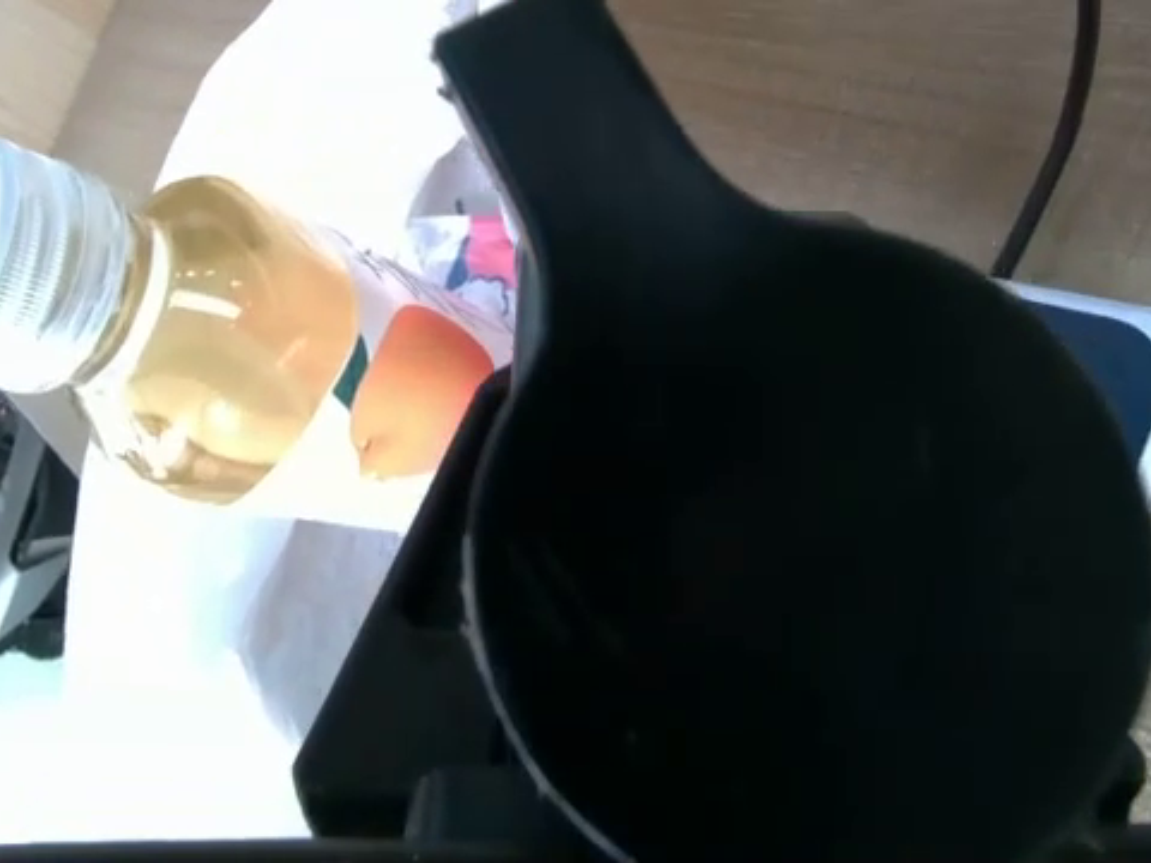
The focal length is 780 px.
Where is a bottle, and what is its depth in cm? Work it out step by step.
Location: (272, 367)
Opposite edges: (117, 458), (250, 195)
Apparent size = √((250 - 117)² + (458 - 195)²) = 295 px
True size ≈ 5.5 cm
Distance = focal length × true size / apparent size = 780 × 5.5 / 295 = 14.5 cm
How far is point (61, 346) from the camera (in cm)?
12.6
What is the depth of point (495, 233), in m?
0.281
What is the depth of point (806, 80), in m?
0.235
